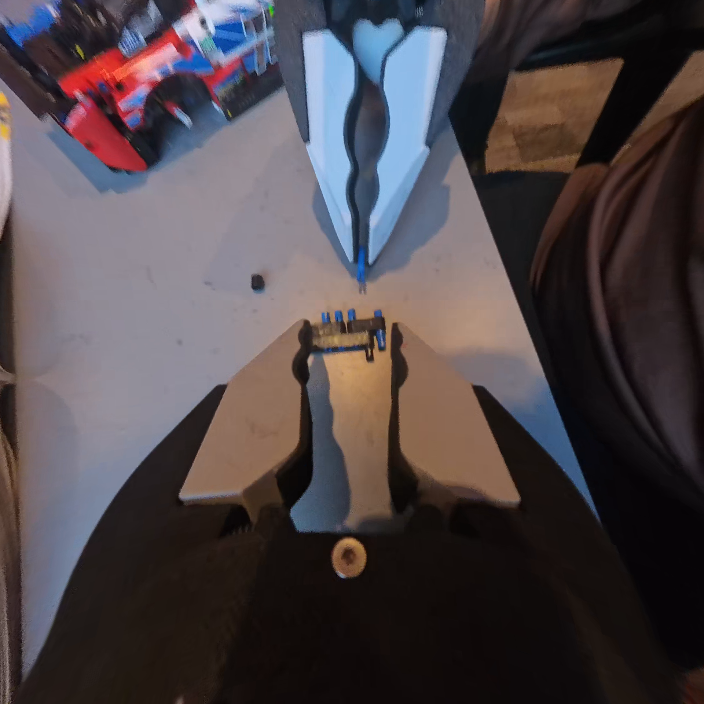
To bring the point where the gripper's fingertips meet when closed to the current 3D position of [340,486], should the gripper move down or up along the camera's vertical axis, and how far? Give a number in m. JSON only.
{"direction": "down", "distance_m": 0.087}

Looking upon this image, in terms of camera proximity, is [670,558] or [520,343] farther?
[670,558]

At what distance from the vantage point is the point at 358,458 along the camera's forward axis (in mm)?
163

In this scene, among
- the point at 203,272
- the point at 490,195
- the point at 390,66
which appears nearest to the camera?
the point at 390,66

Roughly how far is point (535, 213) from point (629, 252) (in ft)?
0.44

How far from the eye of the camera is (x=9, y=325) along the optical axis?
0.637ft

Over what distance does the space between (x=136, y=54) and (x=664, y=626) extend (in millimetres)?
519

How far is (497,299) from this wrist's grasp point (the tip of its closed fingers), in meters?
0.10

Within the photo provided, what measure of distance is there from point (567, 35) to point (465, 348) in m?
0.27

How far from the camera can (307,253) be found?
0.655 ft

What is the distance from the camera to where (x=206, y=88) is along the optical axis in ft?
0.77

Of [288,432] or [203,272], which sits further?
[203,272]

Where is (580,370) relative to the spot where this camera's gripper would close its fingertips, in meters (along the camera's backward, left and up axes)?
(-0.075, -0.176, -0.029)

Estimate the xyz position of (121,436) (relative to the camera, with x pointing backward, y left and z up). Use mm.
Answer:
(-172, 134, -49)

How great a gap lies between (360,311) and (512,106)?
1420mm

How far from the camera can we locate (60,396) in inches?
7.08

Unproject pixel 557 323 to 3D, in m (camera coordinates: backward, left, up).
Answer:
(-0.245, -0.171, 0.024)

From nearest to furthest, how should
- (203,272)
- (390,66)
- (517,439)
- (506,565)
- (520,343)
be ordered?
(506,565) → (517,439) → (390,66) → (520,343) → (203,272)

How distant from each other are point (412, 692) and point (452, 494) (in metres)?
0.03

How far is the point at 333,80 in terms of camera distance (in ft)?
0.46

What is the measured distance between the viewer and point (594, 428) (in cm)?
23.4

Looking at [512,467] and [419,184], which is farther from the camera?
[419,184]

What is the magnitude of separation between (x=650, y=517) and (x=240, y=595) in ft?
1.02

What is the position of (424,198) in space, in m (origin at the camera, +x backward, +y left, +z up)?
(-0.207, -0.051, 0.108)

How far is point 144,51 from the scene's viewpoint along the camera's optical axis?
0.19 metres

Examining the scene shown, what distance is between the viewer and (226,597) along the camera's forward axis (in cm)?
4.5

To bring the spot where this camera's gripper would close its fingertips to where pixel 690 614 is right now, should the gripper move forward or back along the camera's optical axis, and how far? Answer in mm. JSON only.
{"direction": "forward", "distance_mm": 54}
